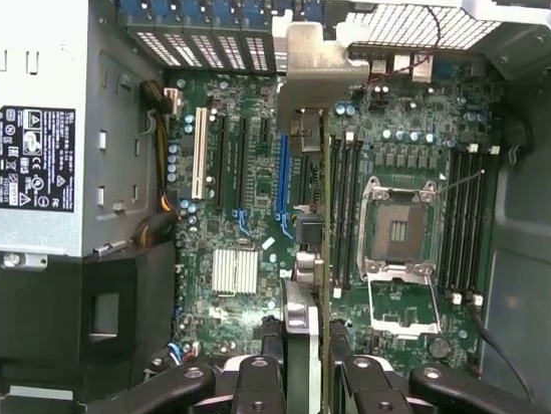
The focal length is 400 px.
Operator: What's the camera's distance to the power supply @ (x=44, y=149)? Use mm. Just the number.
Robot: 249
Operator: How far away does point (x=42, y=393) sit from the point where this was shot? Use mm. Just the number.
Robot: 272
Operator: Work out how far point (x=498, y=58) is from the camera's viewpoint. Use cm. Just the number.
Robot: 32.0
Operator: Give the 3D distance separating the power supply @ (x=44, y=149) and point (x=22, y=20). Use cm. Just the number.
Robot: 8.0
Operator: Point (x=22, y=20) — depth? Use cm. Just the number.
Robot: 24.5
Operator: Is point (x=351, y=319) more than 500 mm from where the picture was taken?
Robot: no
